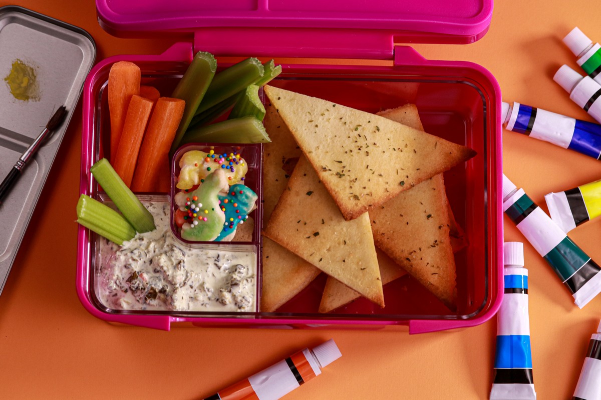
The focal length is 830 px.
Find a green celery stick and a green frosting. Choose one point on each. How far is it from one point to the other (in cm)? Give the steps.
Green celery stick: at (193, 90), depth ~ 41.9 cm
Green frosting: at (207, 209), depth ~ 39.7 cm
Difference across the image ~ 6.1 cm
Depth difference = 41.9 - 39.7 = 2.2 cm
Distance = sqrt(difference across the image**2 + depth difference**2) = sqrt(6.1**2 + 2.2**2) = 6.5 cm
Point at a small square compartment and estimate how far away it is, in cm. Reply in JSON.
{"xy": [248, 181], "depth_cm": 43.3}
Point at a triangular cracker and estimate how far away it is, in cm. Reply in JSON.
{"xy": [363, 150], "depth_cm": 42.7}
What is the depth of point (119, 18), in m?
0.421
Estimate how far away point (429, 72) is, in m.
0.435
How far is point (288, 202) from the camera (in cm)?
43.1
